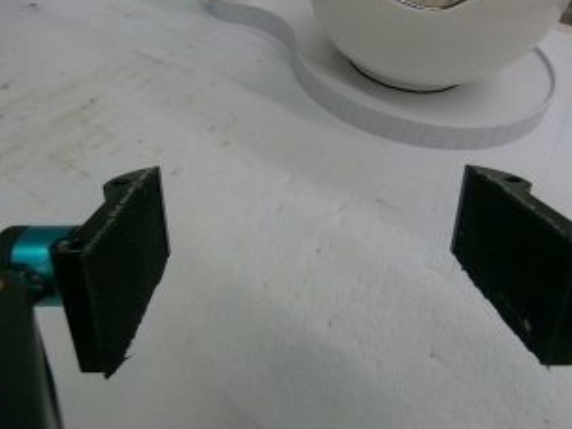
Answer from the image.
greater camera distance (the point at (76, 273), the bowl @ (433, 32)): the bowl @ (433, 32)
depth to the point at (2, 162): 19.4 centimeters
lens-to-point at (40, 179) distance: 18.9 centimeters
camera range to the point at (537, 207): 8.7 centimeters
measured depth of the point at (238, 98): 24.2 centimeters
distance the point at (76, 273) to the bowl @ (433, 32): 18.1 centimeters
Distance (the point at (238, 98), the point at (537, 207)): 18.8 centimeters
